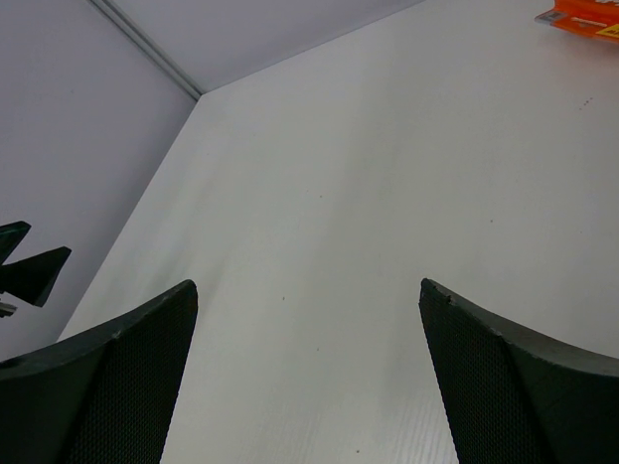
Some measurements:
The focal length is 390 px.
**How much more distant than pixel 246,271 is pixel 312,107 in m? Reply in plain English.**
I'd say 0.118 metres.

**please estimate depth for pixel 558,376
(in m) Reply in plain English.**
The camera is 0.065 metres from pixel 558,376.

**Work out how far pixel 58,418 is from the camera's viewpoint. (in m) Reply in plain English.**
That's 0.068 metres.

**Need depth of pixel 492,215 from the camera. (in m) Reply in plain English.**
Pixel 492,215 sits about 0.334 metres away.

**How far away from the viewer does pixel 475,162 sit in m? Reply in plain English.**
Its depth is about 0.373 metres.

